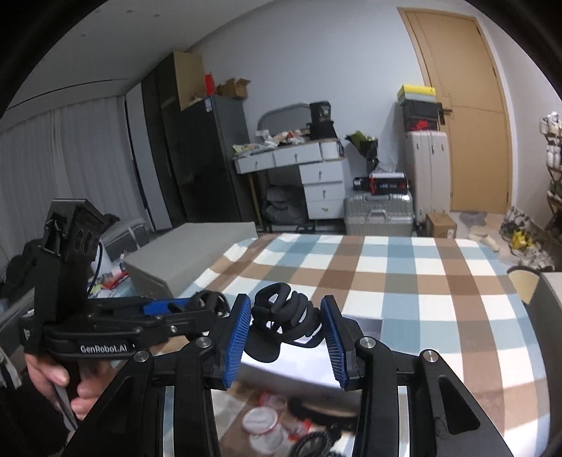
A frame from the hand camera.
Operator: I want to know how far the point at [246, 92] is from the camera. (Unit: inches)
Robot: 74.8 in
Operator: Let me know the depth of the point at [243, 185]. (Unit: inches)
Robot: 80.7 in
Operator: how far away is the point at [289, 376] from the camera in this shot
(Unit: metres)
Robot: 0.179 m
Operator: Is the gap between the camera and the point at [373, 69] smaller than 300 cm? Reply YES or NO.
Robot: YES
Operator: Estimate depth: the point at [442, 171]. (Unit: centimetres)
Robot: 114.5 cm
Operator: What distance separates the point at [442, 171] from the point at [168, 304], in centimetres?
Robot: 162.7 cm
